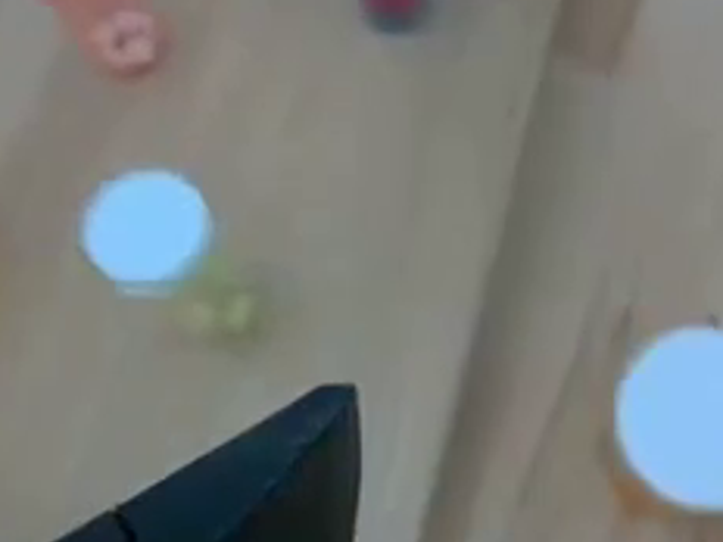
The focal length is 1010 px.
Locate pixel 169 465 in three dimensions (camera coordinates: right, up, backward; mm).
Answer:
(-48, -50, -274)

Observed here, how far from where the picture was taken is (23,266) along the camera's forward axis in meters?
0.298

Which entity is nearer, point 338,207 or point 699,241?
point 338,207

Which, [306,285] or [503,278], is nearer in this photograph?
[306,285]

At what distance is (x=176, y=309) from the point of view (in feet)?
0.925

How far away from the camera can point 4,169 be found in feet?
1.013

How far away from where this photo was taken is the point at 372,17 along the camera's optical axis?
11.90 inches

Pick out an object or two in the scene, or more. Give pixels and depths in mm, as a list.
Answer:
- shelf board (297,151): 300 mm

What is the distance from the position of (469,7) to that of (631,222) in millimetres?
88

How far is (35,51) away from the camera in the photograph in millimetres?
320

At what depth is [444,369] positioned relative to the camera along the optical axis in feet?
0.896

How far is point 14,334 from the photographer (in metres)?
0.292

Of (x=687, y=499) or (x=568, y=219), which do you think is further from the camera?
(x=568, y=219)

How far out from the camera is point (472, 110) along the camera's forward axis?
0.297 meters

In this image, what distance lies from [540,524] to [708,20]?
0.188m

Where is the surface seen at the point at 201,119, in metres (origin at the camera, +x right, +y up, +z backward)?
(-0.045, 0.044, -0.306)

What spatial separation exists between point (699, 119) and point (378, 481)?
0.170 metres

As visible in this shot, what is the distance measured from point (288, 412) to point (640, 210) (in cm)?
25.1
